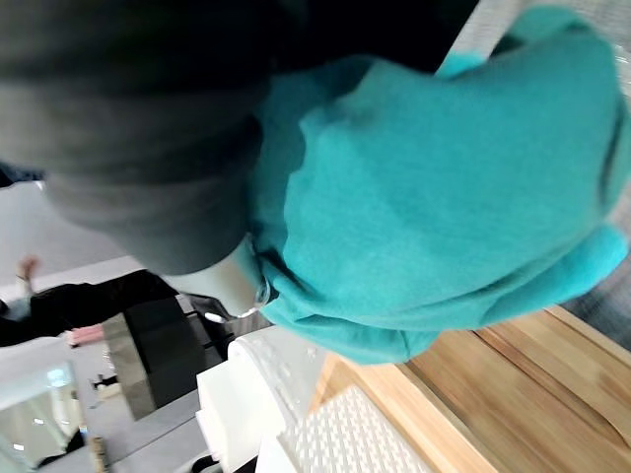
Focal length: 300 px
### Range to point [238, 103]?
The camera is 3.3 in from point [238, 103].

### Is it the case that point [560, 364] is closer to the camera than point [92, 155]? Yes or no?
no

### Find the depth of point [101, 177].
Point [101, 177] sits about 3.0 in away.

### In this image, is point [184, 160] over 5.5 in away from the camera? Yes or no?
no

### Find the distance between point [121, 181] and the camera.
Around 3.0 in.

### Work out how far point [113, 142] is from the camera's viewpoint.
Around 2.6 in.

